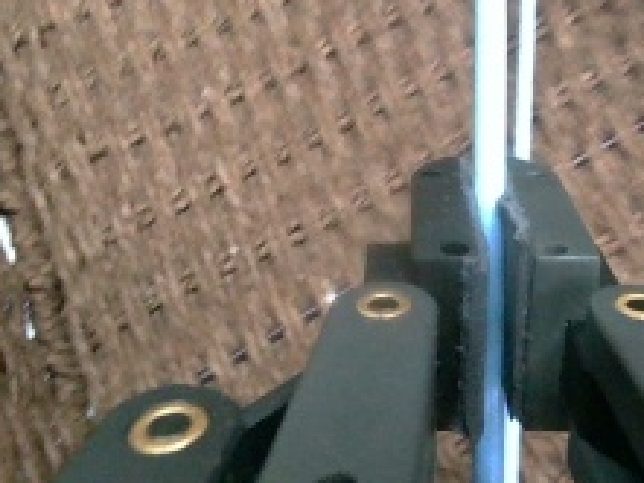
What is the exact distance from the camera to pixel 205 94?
21.0cm

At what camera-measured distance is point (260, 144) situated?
0.665 feet

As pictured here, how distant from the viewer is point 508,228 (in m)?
0.095

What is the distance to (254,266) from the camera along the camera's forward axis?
7.52 inches

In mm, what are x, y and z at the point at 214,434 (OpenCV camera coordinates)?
(-10, 19, 64)

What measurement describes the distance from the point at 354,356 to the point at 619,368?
30mm

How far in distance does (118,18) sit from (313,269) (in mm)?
108

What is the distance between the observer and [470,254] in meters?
0.086

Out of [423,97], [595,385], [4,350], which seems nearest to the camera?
[595,385]

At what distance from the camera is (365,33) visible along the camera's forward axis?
21.0 centimetres

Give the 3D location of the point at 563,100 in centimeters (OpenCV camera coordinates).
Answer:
(7.7, -4.5, 19.2)

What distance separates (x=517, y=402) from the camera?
89 millimetres

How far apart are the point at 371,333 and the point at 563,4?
0.175 meters

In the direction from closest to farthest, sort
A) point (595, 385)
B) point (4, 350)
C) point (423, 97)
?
1. point (595, 385)
2. point (4, 350)
3. point (423, 97)

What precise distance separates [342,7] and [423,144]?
0.184 feet

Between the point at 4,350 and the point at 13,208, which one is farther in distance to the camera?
the point at 13,208

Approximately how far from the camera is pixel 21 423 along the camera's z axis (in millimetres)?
169

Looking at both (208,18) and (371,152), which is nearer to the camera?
(371,152)

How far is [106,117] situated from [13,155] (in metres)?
0.029

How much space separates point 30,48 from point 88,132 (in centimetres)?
3.7

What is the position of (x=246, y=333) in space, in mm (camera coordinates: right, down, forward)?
(-21, 26, 185)

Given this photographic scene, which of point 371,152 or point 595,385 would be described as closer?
point 595,385

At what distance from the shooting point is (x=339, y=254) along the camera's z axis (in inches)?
7.42
